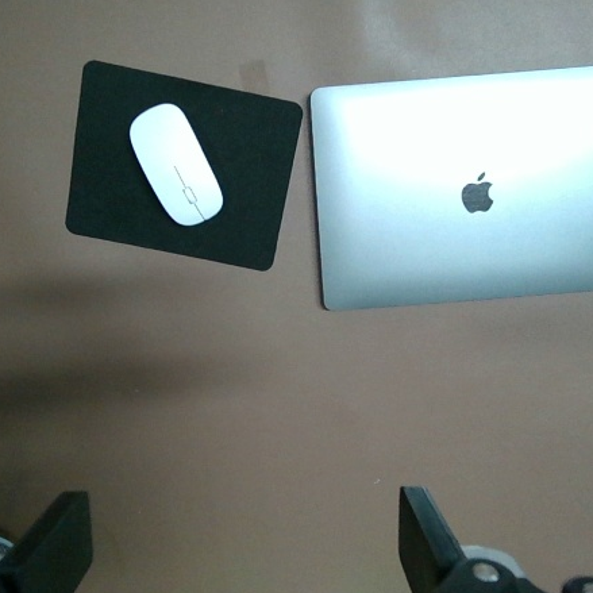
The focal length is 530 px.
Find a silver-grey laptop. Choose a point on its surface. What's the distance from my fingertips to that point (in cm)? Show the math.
Where the fingertips would meet: pixel (248, 501), depth ≈ 16.4 cm
Silver-grey laptop: pixel (468, 188), depth ≈ 49.7 cm
Ahead = object depth - fingertip depth = 49.7 - 16.4 = 33.3 cm
Right of the fingertips ≈ 18.8 cm
Down from the fingertips ≈ -17.1 cm
Total distance = √(ahead² + right² + down²) = √(33.3² + 18.8² + (-17.1)²) = 41.9 cm
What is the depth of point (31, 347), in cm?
54.1
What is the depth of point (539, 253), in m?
0.512
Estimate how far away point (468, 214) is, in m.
0.503
